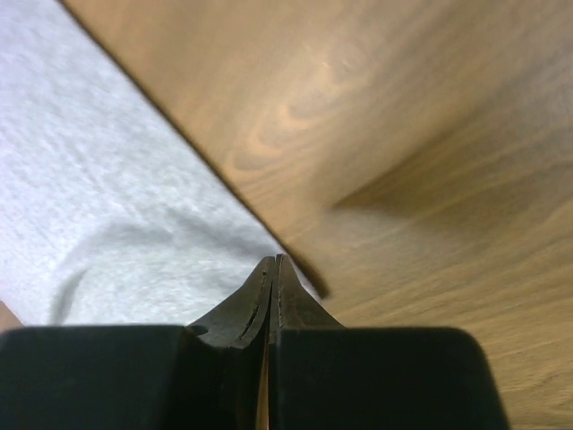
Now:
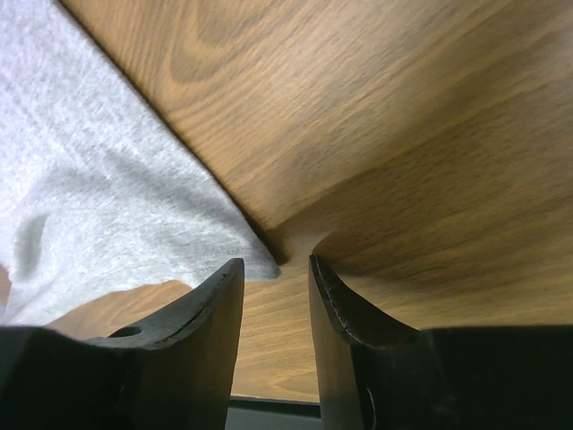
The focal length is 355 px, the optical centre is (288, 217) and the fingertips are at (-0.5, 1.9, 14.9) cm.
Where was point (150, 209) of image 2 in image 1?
[209, 256]
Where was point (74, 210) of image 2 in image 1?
[124, 261]
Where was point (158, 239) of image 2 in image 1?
[207, 284]
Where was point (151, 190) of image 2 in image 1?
[210, 240]
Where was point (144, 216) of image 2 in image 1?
[193, 264]
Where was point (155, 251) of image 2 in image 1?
[204, 294]
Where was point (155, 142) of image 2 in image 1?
[214, 200]
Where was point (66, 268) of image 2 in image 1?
[103, 317]
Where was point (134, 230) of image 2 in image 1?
[180, 278]
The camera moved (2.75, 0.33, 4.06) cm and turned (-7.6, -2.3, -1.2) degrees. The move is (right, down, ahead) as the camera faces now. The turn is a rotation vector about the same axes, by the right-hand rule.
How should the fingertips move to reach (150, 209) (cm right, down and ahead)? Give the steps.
In image 1: (209, 256)
Lens distortion: small
With the camera's turn undone = (209, 256) rotated by (7.6, 2.3, 1.2) degrees = (224, 207)
Parallax in x = 224 - 150 = 74 px
Pixels from centre = 224 - 288 = -64 px
Depth = (focal length * move right - pixels from centre * move ahead) / parallax = (355 * 2.75 - (-64) * 4.06) / 74 = (976.25 - (-259.84)) / 74 = 1236.09 / 74 = 16.7 cm
Right of the camera = (x - centre x) * depth / focal length = (150 - 288) * 16.7 / 355 = -6.5 cm
Down from the camera = (y - centre y) * depth / focal length = (209 - 217) * 16.7 / 355 = -0.4 cm
From the fingertips = (right, down, depth) - fingertips = (-6.5, -0.4, 16.7) - (-0.5, 1.9, 14.9) = (-6.0, -2.3, 1.8) cm
Between the fingers? no
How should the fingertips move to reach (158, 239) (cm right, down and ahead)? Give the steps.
In image 1: (207, 284)
Lens distortion: small
With the camera's turn undone = (207, 284) rotated by (7.6, 2.3, 1.2) degrees = (222, 234)
Parallax in x = 222 - 158 = 64 px
Pixels from centre = 222 - 288 = -66 px
Depth = (focal length * move right - pixels from centre * move ahead) / parallax = (355 * 2.75 - (-66) * 4.06) / 64 = (976.25 - (-267.96)) / 64 = 1244.21 / 64 = 19.4 cm
Right of the camera = (x - centre x) * depth / focal length = (158 - 288) * 19.4 / 355 = -7.1 cm
Down from the camera = (y - centre y) * depth / focal length = (239 - 217) * 19.4 / 355 = 1.2 cm
From the fingertips = (right, down, depth) - fingertips = (-7.1, 1.2, 19.4) - (-0.5, 1.9, 14.9) = (-6.6, -0.7, 4.5) cm
Between the fingers? no
